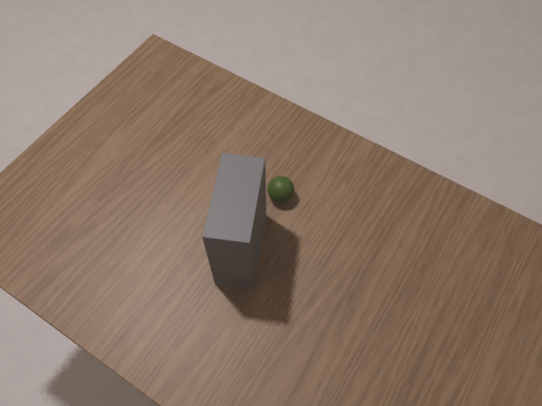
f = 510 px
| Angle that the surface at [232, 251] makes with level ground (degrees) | 90 degrees |
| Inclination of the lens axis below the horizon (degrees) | 60 degrees |
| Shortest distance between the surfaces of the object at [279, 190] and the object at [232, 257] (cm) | 2.7cm |
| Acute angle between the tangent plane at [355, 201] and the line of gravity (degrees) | 90 degrees |
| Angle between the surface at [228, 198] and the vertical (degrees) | 90 degrees |
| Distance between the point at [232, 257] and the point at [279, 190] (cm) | 22.6cm |
